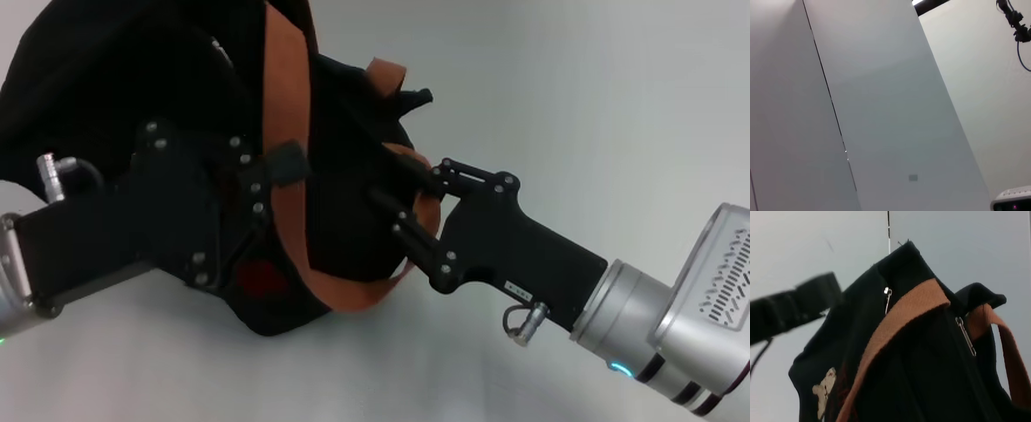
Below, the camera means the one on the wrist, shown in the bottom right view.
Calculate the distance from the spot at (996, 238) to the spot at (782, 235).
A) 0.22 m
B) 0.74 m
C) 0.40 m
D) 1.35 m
C
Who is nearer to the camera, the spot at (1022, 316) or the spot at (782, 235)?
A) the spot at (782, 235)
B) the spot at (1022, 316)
B
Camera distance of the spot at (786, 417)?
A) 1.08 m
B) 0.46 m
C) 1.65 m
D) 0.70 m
D
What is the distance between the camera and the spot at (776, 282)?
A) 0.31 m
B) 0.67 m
B
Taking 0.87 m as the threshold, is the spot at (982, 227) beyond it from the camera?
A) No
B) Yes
A
